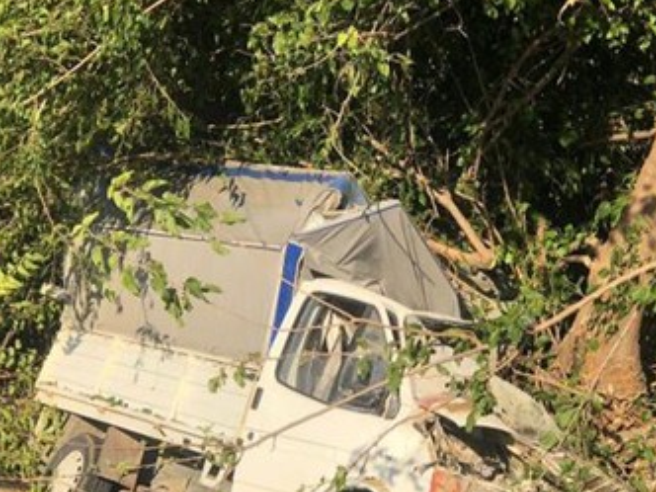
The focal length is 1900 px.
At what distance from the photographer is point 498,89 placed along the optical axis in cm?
1242

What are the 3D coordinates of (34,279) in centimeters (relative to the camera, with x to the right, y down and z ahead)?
(-214, 25, 1397)

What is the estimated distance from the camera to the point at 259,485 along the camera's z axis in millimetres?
11152

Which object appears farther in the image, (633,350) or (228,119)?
(228,119)

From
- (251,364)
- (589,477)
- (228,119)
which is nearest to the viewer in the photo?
(589,477)

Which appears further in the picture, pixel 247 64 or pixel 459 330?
pixel 247 64

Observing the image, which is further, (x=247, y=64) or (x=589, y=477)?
(x=247, y=64)

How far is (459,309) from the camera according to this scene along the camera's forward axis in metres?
11.5

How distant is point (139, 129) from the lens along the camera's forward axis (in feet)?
43.2

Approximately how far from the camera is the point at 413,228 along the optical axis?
1167 cm

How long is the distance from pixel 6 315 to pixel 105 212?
44.6 inches

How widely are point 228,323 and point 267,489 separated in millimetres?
1667

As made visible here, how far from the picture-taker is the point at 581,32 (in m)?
11.8

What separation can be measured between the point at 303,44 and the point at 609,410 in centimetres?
281

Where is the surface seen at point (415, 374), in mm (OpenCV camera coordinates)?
(468, 684, 10106)

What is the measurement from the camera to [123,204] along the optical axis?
11756mm

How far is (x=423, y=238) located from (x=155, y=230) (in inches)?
105

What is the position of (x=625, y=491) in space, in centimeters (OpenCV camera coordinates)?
(149, 123, 947)

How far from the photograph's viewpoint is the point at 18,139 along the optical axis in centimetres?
1262

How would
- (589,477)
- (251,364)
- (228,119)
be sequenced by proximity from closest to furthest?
(589,477) → (251,364) → (228,119)

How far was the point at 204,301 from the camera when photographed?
39.6 feet

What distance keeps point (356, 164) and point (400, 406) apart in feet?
8.11

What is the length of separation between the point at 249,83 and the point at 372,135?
1.17m
